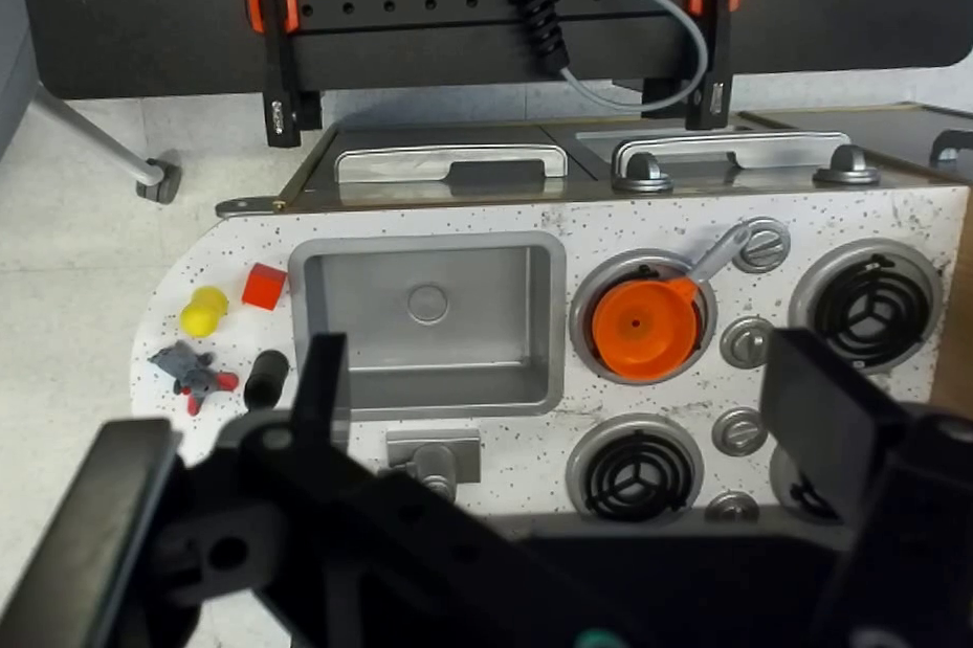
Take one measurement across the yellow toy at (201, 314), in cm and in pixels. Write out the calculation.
Real size ≈ 5.0 cm
Endpoints: (187, 335), (219, 291)
Apparent size = √((219 - 187)² + (335 - 291)²) = 54 px
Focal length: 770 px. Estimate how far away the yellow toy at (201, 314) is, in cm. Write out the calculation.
Depth = focal length × real size / apparent size = 770 × 5.0 / 54 = 71.3 cm
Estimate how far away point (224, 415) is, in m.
0.76
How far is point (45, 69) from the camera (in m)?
0.50
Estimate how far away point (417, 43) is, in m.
0.49
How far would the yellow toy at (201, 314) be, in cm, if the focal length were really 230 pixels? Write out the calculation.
Depth = focal length × real size / apparent size = 230 × 5.0 / 54 = 21.3 cm
